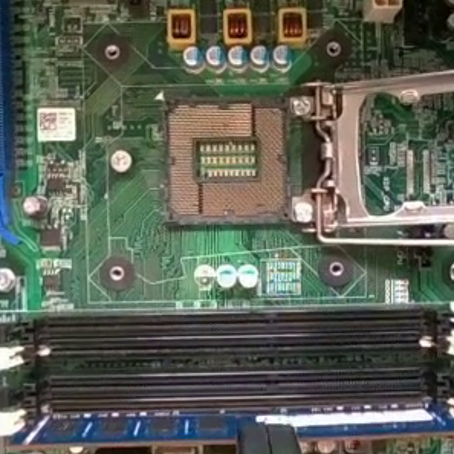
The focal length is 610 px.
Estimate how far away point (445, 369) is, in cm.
19.9
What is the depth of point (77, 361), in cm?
20.2
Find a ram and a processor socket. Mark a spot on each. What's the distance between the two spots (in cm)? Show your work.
Ram: at (130, 427), depth ≈ 19.1 cm
Processor socket: at (223, 158), depth ≈ 20.4 cm
Difference in the image plane ≈ 9.2 cm
Depth difference = 20.4 - 19.1 = 1.3 cm
Straight-line distance = √(difference in the image plane² + depth difference²) = √(9.2² + 1.3²) = 9.3 cm
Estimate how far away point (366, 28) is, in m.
0.203
